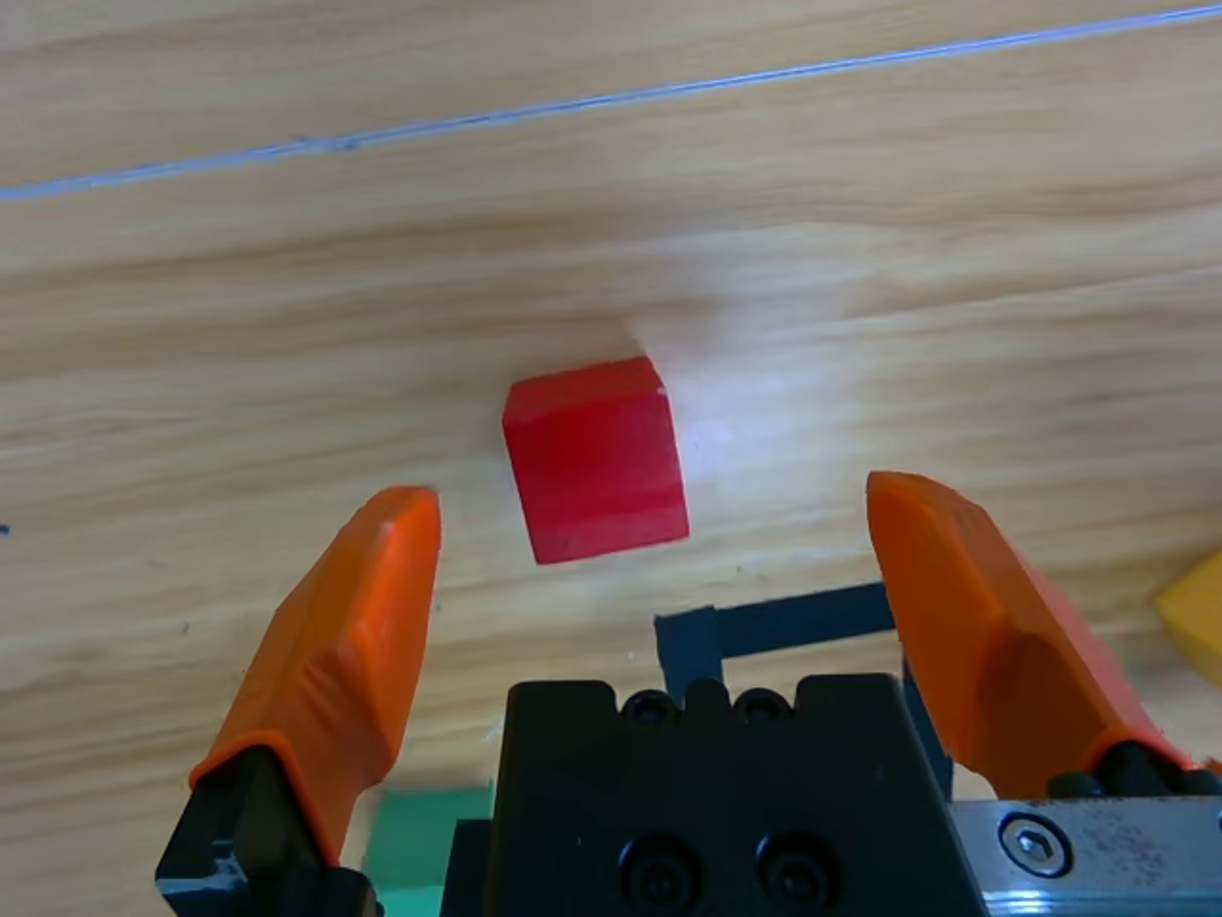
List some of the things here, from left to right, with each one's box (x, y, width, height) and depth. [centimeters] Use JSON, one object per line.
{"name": "green block", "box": [363, 785, 132, 119], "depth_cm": 24.5}
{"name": "red cube", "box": [502, 357, 187, 207], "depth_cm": 18.3}
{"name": "yellow block", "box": [1155, 552, 67, 136], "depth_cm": 24.7}

